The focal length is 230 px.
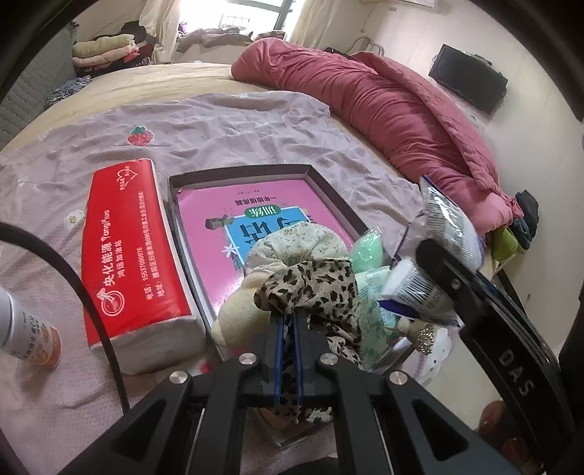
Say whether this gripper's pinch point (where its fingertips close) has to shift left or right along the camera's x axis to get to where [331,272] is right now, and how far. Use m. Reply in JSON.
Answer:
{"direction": "right", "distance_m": 0.026}

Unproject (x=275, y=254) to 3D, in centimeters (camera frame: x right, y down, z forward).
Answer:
(-1.3, 0.0, 21.0)

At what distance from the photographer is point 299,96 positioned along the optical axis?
1.896 feet

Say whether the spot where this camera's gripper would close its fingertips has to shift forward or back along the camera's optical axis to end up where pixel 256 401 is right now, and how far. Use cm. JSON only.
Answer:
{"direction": "back", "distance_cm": 6.6}

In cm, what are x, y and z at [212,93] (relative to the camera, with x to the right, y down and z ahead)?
(-21.7, -45.5, 48.3)

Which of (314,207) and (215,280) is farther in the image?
(314,207)

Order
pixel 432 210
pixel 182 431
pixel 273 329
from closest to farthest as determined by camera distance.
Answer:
1. pixel 182 431
2. pixel 273 329
3. pixel 432 210

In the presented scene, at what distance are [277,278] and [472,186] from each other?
1.787ft

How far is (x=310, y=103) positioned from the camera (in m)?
0.597

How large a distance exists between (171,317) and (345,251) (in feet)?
0.533

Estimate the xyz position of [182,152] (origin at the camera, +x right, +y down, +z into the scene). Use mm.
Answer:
(-179, -171, 318)

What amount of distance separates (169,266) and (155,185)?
3.61 inches

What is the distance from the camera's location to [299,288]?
11.6 centimetres

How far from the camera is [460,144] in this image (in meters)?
0.386

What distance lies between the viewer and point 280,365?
2.99 inches

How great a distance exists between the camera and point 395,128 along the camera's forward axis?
1.750 ft

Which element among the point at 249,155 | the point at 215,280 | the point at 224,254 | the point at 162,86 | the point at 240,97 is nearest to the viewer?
the point at 215,280

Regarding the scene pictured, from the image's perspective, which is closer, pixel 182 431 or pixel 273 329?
pixel 182 431

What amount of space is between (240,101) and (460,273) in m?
0.642

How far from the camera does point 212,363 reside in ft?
0.543

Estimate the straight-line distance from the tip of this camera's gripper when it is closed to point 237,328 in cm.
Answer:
4.2

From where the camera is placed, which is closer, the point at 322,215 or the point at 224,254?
the point at 224,254

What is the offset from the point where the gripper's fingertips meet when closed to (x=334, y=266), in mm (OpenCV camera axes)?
(28, -27, 6)

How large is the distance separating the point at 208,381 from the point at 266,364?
0.074 ft

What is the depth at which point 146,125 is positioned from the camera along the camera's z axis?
0.351 metres

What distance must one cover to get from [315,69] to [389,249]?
85.1 cm

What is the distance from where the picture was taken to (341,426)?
0.155 feet
